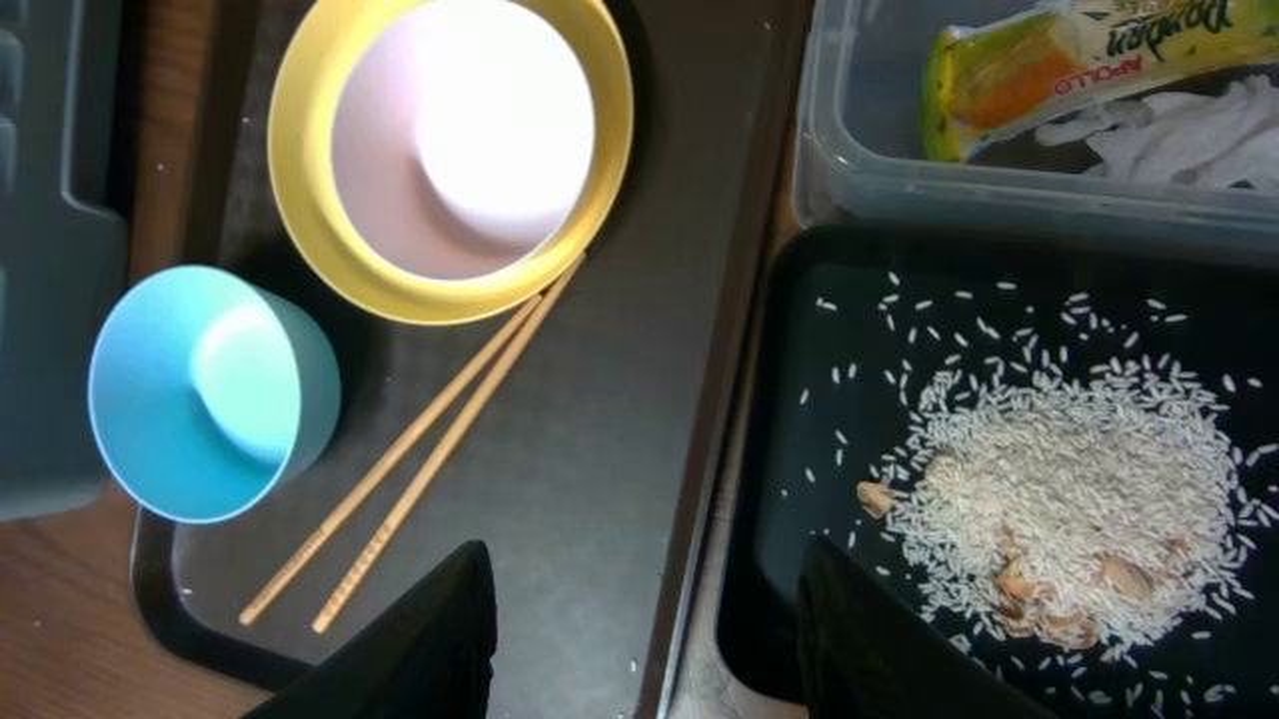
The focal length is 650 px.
would the light blue bowl @ (214, 386) be more than 27 cm across
Yes or no?
No

how far away is the light blue bowl @ (214, 386) from the camera in this shot
Roughly is fine.
35 cm

